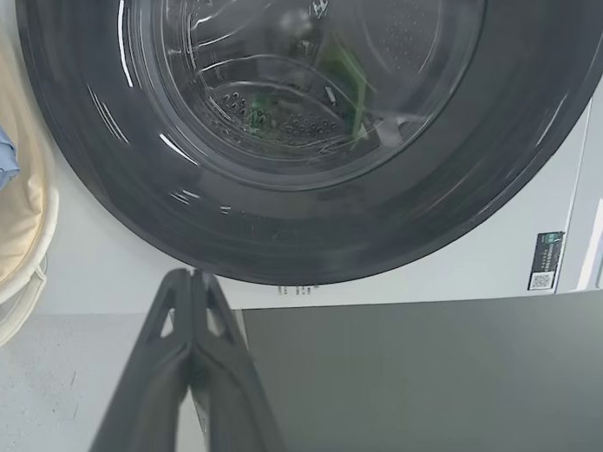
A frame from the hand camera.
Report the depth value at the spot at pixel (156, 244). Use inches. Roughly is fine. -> Roughly 18 in.
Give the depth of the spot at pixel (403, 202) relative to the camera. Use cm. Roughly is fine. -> Looks like 45 cm.
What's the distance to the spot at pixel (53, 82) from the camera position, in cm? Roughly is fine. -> Looks like 37 cm.
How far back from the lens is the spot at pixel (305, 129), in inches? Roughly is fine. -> I'd estimate 18 in.
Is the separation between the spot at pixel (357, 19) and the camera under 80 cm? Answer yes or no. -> yes
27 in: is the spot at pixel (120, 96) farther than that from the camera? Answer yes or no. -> no
